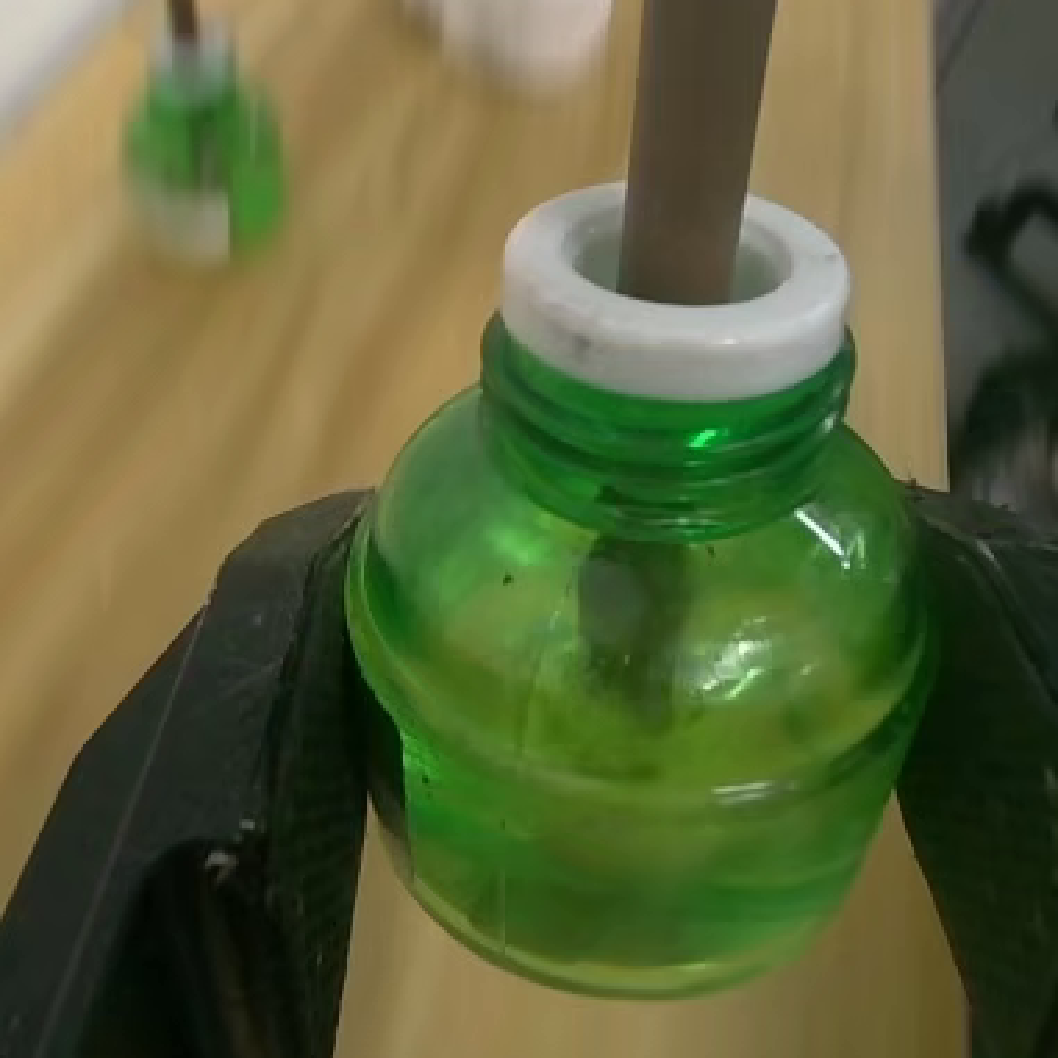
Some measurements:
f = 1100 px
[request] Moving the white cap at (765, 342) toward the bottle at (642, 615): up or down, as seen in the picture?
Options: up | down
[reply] down
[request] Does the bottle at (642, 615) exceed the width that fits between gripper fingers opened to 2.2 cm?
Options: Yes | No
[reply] Yes
